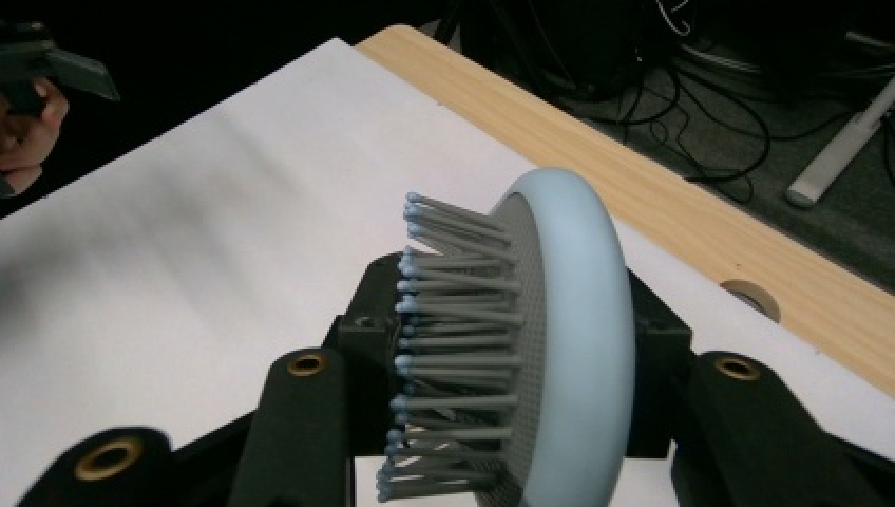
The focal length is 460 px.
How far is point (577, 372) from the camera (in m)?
0.063
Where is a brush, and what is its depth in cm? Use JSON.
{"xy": [511, 404], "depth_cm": 7.2}
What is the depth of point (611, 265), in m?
0.069
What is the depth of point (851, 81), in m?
1.380
